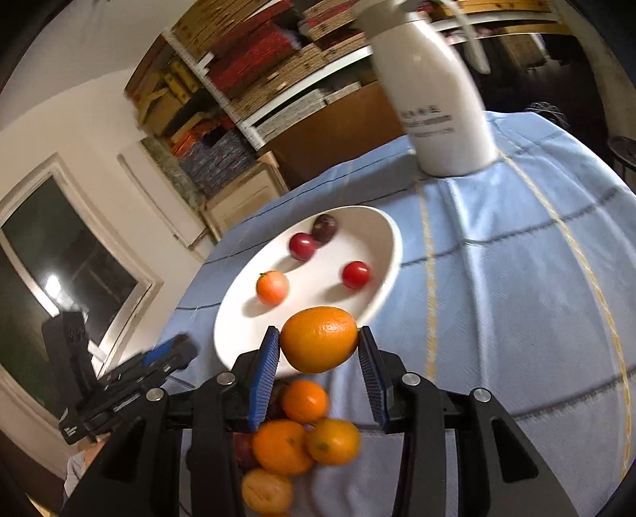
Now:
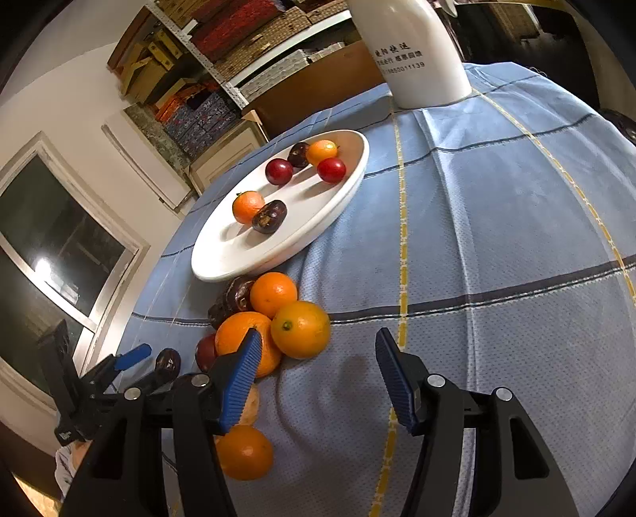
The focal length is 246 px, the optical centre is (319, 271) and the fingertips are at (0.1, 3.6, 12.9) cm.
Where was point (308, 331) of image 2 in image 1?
[341, 451]
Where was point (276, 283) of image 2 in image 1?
[308, 395]
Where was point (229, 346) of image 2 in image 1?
[267, 455]
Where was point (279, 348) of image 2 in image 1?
[313, 457]
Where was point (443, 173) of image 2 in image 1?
[473, 274]
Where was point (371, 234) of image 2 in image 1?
[398, 344]
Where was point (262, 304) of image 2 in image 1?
[295, 414]
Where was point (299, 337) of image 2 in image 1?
[333, 455]
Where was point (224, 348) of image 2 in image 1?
[262, 457]
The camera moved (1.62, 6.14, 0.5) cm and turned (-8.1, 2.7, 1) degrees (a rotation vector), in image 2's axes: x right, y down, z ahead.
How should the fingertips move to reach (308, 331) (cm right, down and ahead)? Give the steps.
Same point in image 1: (341, 451)
Lens distortion: too large to triangulate
Depth ≈ 13.6 cm
Right of the camera = (x − centre x) × depth / focal length = (308 − 319) × 13.6 / 246 = -0.6 cm
Down from the camera = (y − centre y) × depth / focal length = (331 − 271) × 13.6 / 246 = 3.3 cm
From the fingertips = (right, down, depth) − fingertips = (-0.6, 3.3, 13.6) − (0.1, 3.6, 12.9) = (-0.7, -0.3, 0.7) cm
Would closing now pinch that exact spot? maybe
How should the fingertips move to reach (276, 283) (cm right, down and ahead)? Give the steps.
Same point in image 1: (308, 395)
Lens distortion: too large to triangulate
Depth ≈ 17.3 cm
Right of the camera = (x − centre x) × depth / focal length = (276 − 319) × 17.3 / 246 = -3.0 cm
Down from the camera = (y − centre y) × depth / focal length = (283 − 271) × 17.3 / 246 = 0.8 cm
From the fingertips = (right, down, depth) − fingertips = (-3.0, 0.8, 17.3) − (0.1, 3.6, 12.9) = (-3.1, -2.8, 4.4) cm
Would closing now pinch that exact spot? no
